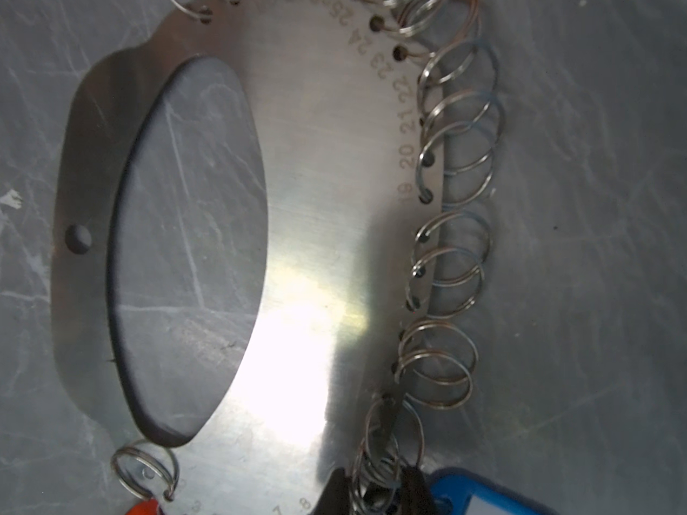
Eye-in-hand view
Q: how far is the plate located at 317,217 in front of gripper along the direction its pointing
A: Around 4.6 centimetres to go.
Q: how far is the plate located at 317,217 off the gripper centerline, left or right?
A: Approximately 1.6 centimetres left.
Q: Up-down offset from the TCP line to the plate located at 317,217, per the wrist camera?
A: 5.3 centimetres up in the wrist view.
